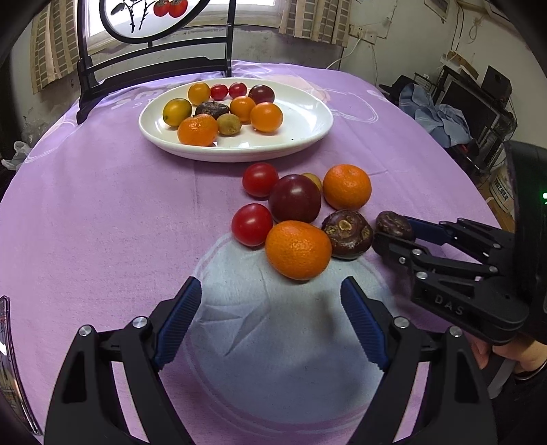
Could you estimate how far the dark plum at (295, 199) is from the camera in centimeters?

around 15.0 centimetres

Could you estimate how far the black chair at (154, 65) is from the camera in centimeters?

around 30.6 centimetres

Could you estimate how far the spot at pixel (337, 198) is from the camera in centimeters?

around 17.5 centimetres

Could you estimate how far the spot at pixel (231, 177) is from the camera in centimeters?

around 19.6 centimetres

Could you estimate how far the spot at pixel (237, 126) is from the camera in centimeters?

around 22.2 centimetres

